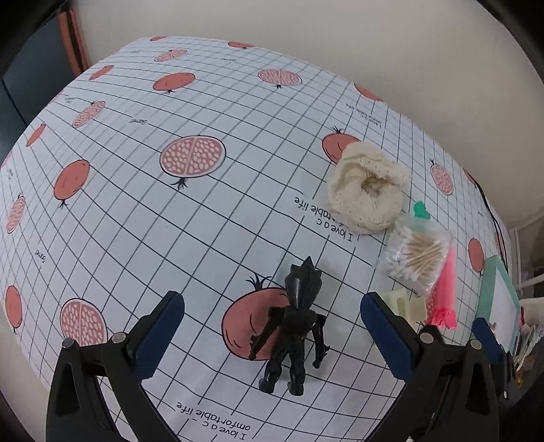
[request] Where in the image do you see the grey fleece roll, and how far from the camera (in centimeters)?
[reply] not in the image
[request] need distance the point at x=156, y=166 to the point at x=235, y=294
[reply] 15.2 cm
